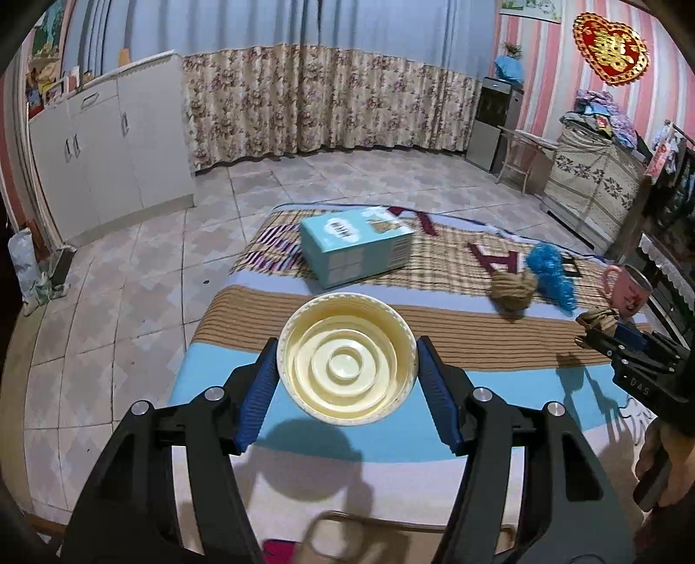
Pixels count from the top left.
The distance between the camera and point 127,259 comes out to 99.0 cm.
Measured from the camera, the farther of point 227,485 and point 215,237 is point 215,237.
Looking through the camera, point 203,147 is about 162.1 cm away.
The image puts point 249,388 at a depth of 7.6 cm.
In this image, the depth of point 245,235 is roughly 117.8 cm.
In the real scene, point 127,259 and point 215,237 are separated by 49.3 cm, point to point.
